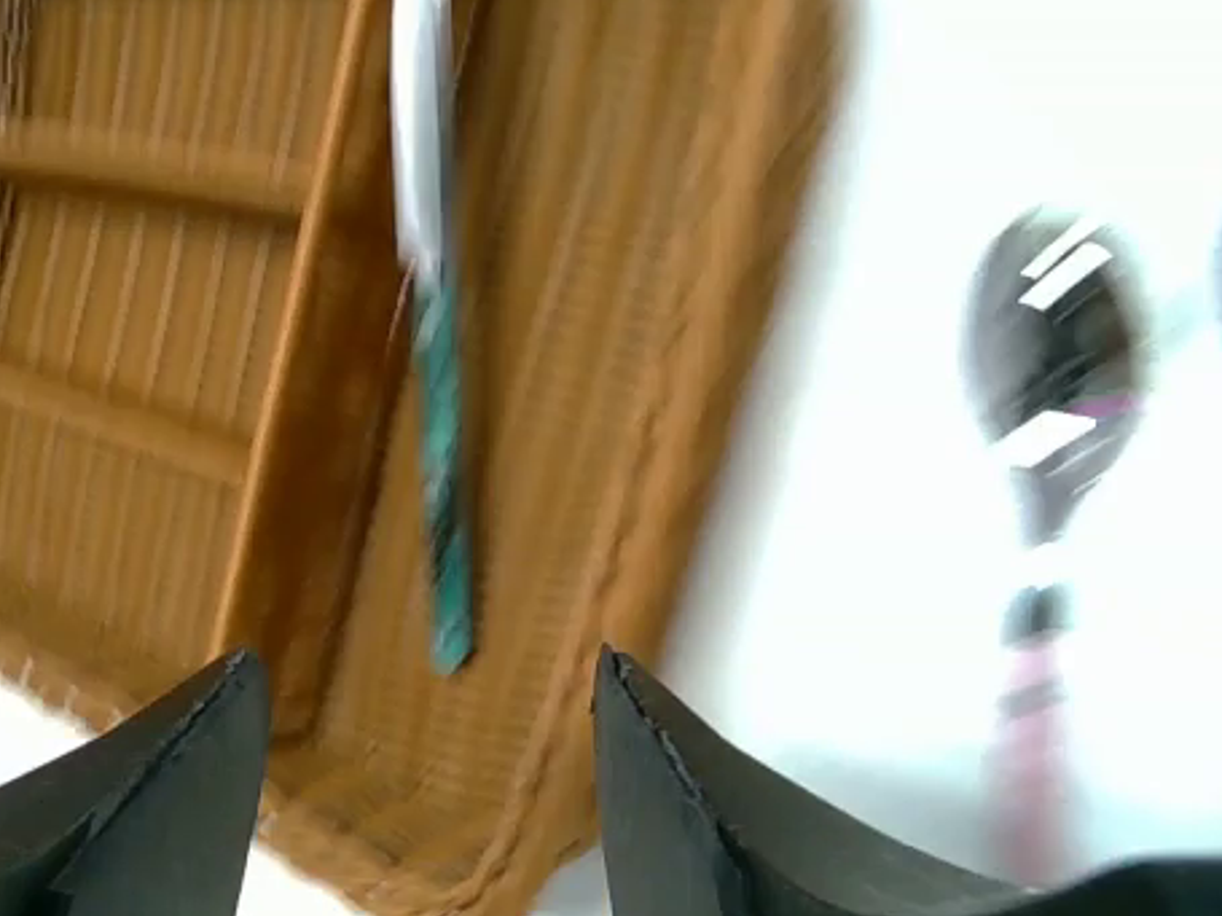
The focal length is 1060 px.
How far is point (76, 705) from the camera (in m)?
0.36
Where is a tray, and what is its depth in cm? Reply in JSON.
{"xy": [130, 417], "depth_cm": 36.4}
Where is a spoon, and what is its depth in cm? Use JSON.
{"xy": [1054, 372], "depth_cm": 23.5}
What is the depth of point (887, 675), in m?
0.26
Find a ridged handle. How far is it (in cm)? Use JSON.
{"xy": [433, 302], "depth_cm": 30.1}
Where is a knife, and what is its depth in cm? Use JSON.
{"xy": [423, 49], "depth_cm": 28.8}
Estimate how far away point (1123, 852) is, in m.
0.23
